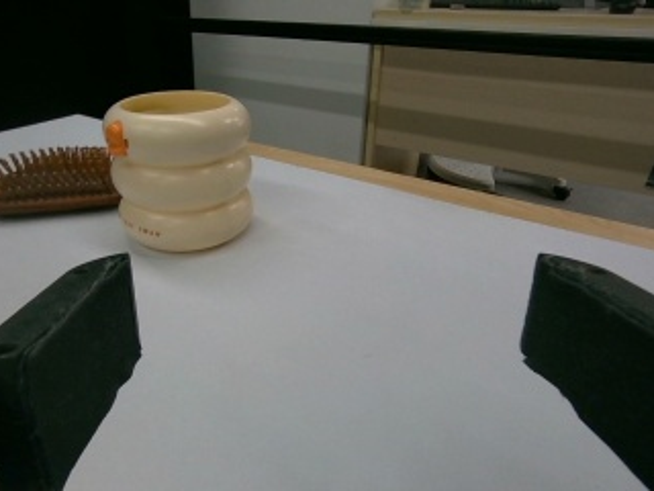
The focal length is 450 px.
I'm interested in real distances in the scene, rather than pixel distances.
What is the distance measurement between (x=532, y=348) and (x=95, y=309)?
8.9 cm

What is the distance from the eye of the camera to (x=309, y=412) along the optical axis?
203 mm

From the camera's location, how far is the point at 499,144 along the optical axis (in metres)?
1.39

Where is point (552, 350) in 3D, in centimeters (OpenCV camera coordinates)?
(4.5, 2.1, 9.4)

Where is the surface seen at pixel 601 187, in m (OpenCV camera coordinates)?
(0.770, -0.164, 1.315)

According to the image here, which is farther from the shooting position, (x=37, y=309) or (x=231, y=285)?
(x=231, y=285)

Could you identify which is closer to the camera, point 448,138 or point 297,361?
point 297,361

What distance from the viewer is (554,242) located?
35.9cm

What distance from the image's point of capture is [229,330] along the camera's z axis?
0.25 meters

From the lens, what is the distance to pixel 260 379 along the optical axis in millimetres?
218

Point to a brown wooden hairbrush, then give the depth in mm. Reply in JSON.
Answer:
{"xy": [11, 185], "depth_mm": 352}

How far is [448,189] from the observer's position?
500 mm

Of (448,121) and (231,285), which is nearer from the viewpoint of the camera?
(231,285)

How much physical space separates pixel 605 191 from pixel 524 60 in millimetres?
435

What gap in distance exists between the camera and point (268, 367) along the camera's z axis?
0.740ft

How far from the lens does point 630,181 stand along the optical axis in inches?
50.08

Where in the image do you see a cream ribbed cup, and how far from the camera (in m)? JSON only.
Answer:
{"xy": [182, 170], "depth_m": 0.285}

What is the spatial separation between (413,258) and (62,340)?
0.28m

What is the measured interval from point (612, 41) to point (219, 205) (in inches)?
36.41
